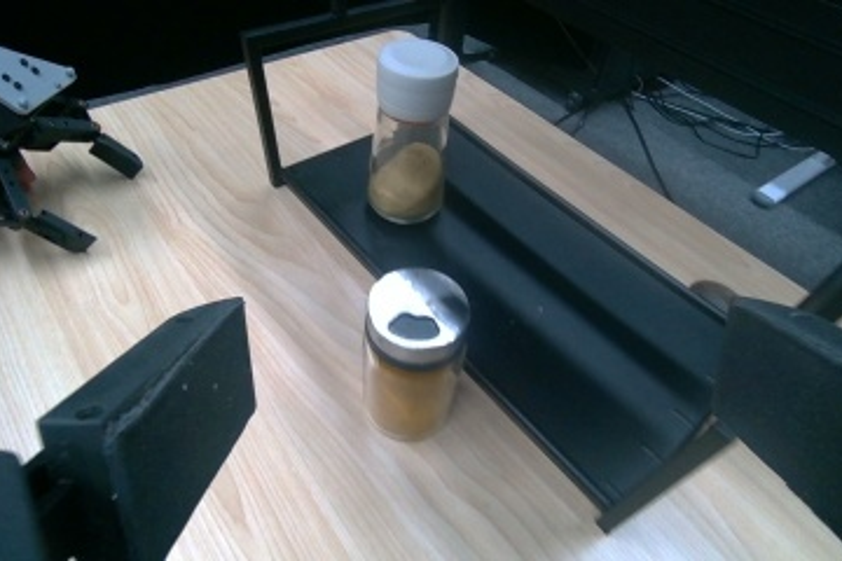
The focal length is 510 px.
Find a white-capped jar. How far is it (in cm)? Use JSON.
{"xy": [410, 129], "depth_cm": 37.4}
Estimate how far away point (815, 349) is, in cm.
7.1
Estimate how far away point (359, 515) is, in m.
0.289
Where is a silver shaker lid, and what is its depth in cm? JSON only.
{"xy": [417, 300], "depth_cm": 27.2}
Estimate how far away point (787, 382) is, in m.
0.076
